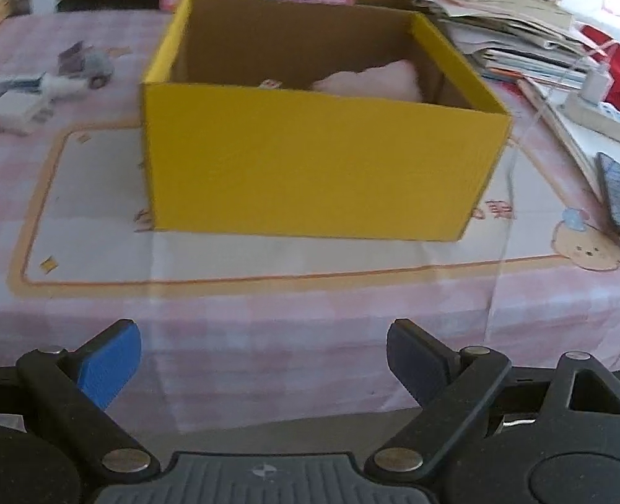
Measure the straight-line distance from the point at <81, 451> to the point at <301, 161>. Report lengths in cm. 25.4 cm
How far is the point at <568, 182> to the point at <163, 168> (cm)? 44.0 cm
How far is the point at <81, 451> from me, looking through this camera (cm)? 5.6 cm
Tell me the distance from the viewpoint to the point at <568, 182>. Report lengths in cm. 47.6 cm
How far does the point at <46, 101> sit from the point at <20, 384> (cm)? 41.3 cm
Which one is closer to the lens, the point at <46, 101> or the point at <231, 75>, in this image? the point at <46, 101>
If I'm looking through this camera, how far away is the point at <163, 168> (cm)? 28.5 cm
